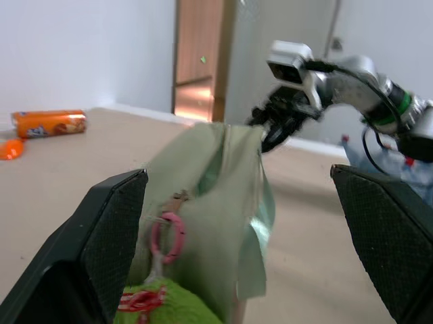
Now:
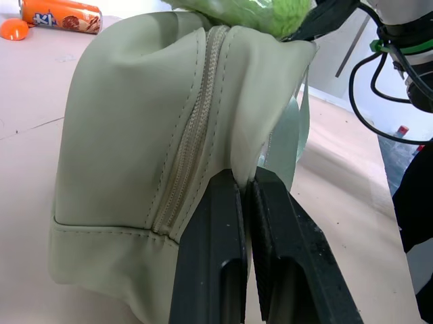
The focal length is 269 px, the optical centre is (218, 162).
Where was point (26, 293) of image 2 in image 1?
out of view
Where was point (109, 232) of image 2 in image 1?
out of view
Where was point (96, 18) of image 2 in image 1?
[81, 119]
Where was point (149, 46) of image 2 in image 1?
hidden
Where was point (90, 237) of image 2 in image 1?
out of view
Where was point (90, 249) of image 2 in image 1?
out of view
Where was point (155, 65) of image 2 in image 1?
hidden
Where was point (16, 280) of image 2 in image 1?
out of view
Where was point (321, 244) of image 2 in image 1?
on the gripper
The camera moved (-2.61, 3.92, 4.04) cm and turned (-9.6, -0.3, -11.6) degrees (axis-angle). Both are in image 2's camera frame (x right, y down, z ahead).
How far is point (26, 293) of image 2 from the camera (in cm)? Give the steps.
Same point in image 1: out of view, so can't triangulate
Depth by eye ≈ 14.5 cm
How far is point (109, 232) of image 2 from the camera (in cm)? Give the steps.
Same point in image 1: out of view, so can't triangulate
Depth by eye ≈ 11.0 cm
